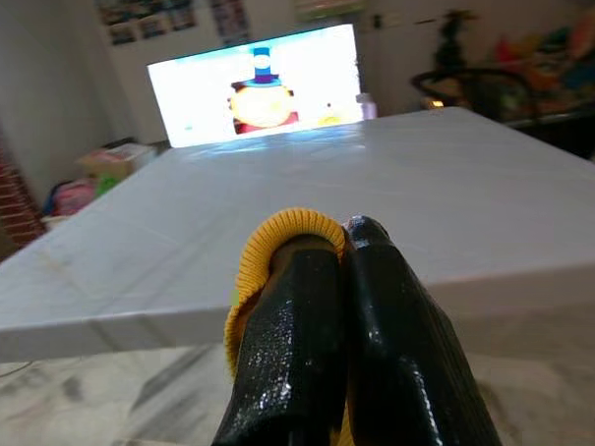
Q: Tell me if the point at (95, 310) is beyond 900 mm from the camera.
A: No
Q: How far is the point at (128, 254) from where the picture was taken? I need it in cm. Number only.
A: 47.3
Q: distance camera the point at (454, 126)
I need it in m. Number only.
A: 0.796
